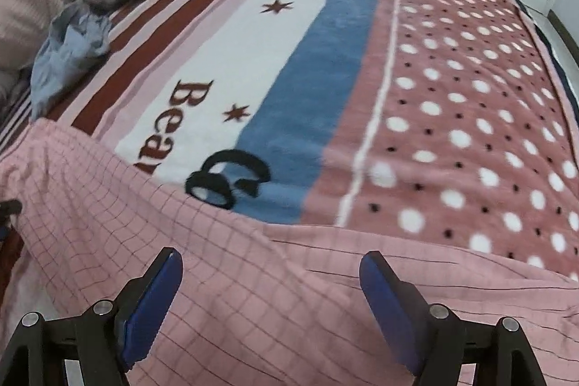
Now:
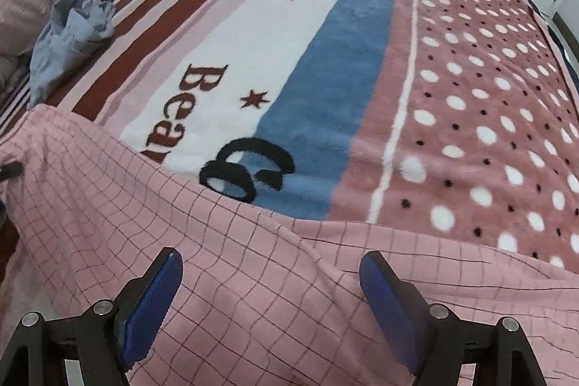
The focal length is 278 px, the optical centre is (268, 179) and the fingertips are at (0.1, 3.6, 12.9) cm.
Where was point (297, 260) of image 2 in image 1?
[269, 261]
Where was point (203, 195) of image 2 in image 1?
[187, 202]
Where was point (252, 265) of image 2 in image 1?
[229, 265]
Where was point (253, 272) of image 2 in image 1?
[230, 271]
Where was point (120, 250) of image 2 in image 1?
[114, 253]
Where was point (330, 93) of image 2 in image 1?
[306, 105]
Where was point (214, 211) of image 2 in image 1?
[196, 217]
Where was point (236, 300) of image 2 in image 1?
[214, 297]
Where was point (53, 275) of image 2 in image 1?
[55, 276]
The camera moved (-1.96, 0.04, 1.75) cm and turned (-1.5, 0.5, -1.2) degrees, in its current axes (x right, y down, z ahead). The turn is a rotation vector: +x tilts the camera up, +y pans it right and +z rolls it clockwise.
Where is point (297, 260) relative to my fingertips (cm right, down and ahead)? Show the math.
Same point in image 1: (269, 261)
Lens distortion: small
Corrected for the turn = (269, 261) rotated by (1.5, -0.5, 1.2) degrees = (265, 253)
Disparity in x = 265 − 297 = -32 px
Pixels from centre = 265 − 268 = -3 px
Depth = (focal length × move right − pixels from centre × move ahead) ÷ disparity = (278 × (-1.96) − (-3) × 1.75) ÷ (-32) = (-544.88 − (-5.25)) ÷ (-32) = -539.63 ÷ (-32) = 16.9 cm
Right of the camera ≈ 1.8 cm
Down from the camera ≈ 5.1 cm
Offset = (right, down, depth) − fingertips = (1.8, 5.1, 16.9) − (0.1, 3.6, 12.9) = (1.7, 1.5, 4.0) cm
Between the fingers? no
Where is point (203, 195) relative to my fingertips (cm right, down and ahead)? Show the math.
Same point in image 1: (187, 202)
Lens distortion: too large to triangulate
Depth ≈ 19.1 cm
Right of the camera = (x − centre x) × depth ÷ focal length = (203 − 268) × 19.1 ÷ 278 = -4.5 cm
Down from the camera = (y − centre y) × depth ÷ focal length = (195 − 179) × 19.1 ÷ 278 = 1.1 cm
Offset = (right, down, depth) − fingertips = (-4.5, 1.1, 19.1) − (0.1, 3.6, 12.9) = (-4.6, -2.5, 6.2) cm
Between the fingers? no
